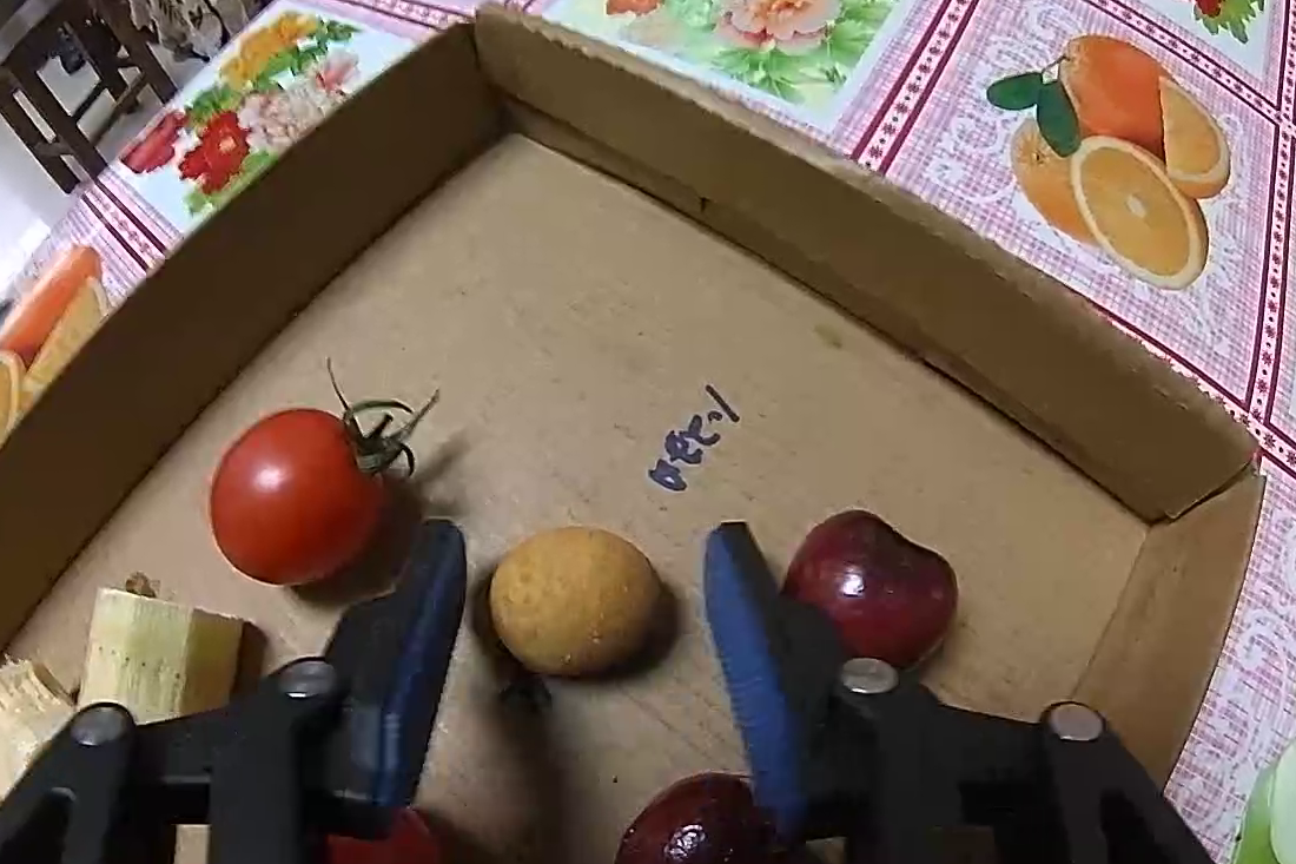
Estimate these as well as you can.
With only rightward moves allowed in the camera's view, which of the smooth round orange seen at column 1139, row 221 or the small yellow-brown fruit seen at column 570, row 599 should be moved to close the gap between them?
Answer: The small yellow-brown fruit.
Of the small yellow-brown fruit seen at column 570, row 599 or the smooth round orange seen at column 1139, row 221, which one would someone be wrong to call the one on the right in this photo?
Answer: The small yellow-brown fruit.
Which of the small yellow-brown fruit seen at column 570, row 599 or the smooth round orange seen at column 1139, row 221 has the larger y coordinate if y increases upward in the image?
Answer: The smooth round orange.
